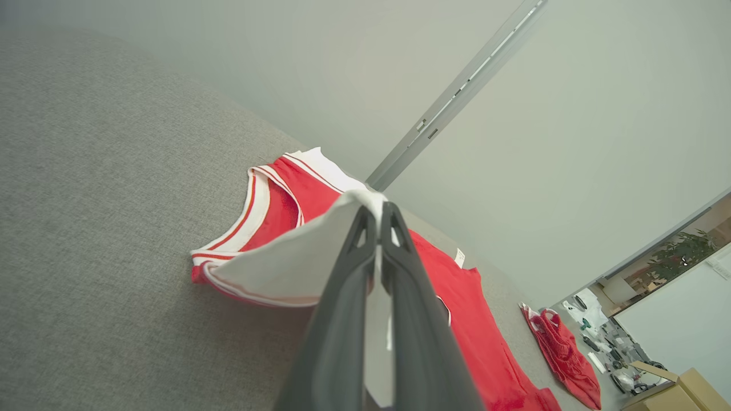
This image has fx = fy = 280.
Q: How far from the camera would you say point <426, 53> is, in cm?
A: 68.3cm.
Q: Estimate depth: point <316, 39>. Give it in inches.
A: 25.7in.
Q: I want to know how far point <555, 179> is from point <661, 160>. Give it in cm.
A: 35.6cm.
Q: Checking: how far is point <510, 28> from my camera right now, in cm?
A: 66.4cm.
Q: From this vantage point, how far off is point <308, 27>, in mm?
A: 637mm.
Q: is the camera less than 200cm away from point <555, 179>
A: Yes.
